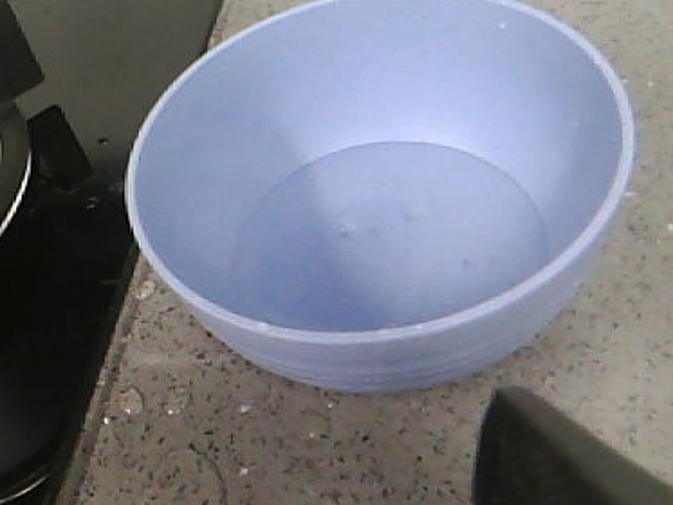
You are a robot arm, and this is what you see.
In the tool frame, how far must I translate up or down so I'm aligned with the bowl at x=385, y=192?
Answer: 34 mm down
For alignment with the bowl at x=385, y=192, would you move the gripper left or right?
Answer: right
